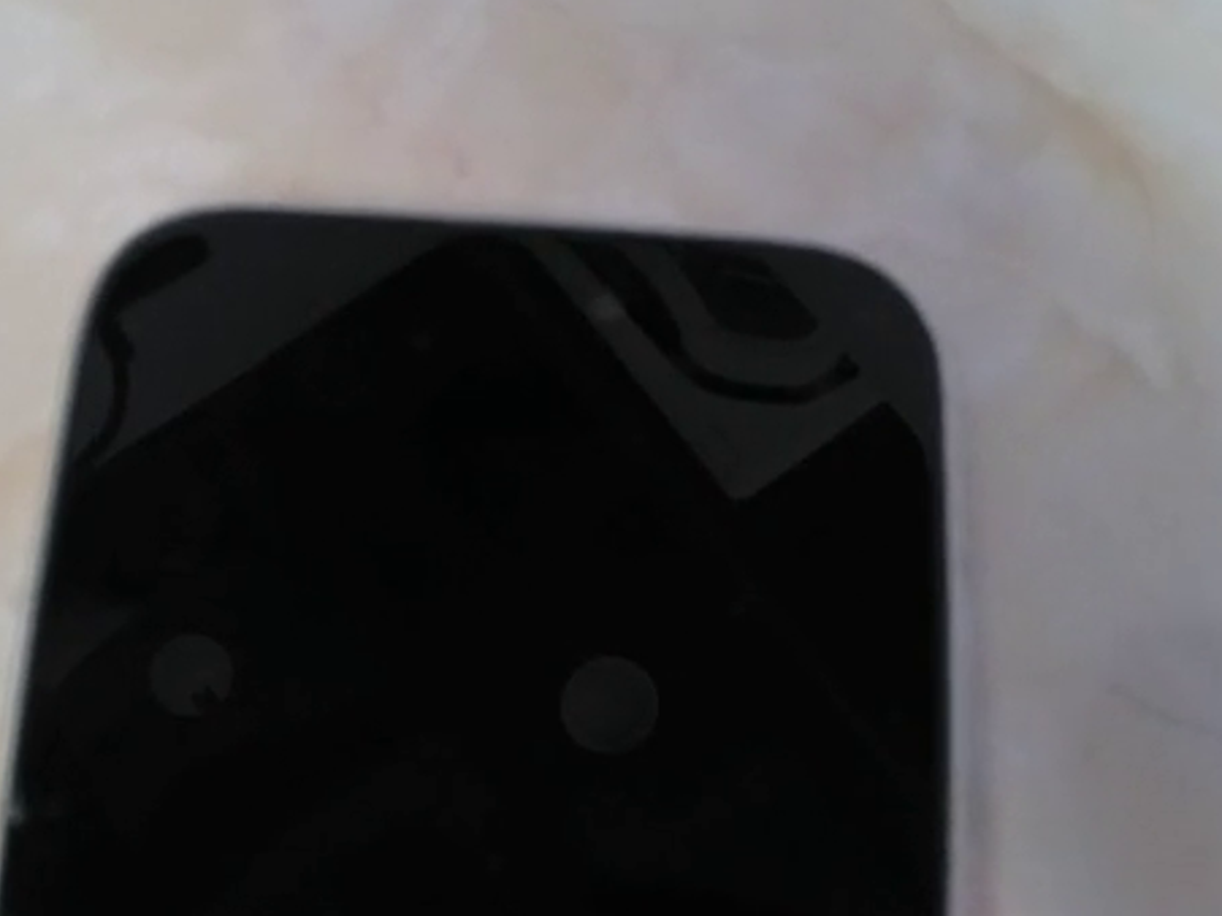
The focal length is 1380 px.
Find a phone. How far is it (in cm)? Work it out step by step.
Pixel: (475, 849)
Endpoints: (22, 708), (946, 718)
Apparent span = √((946 - 22)² + (718 - 708)²) = 924 px
Actual span ≈ 7.0 cm
Distance = focal length · actual span / apparent span = 1380 · 7.0 / 924 = 10.5 cm
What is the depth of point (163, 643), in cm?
10.3
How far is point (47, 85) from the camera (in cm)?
12.7
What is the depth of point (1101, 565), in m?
0.113
